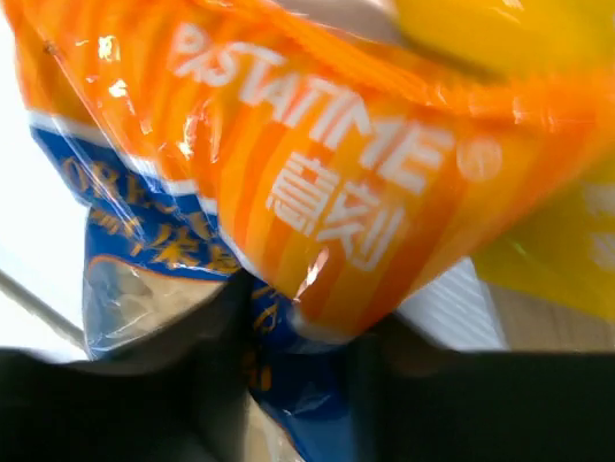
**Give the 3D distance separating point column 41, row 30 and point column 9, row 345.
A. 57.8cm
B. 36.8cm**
B

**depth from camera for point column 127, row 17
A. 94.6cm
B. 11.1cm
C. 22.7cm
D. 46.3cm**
B

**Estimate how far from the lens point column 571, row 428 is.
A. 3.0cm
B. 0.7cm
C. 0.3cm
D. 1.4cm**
A

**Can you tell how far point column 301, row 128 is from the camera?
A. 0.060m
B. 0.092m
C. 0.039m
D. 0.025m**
B

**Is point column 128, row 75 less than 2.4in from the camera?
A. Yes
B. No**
B

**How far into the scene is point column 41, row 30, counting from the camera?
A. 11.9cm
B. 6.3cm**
A

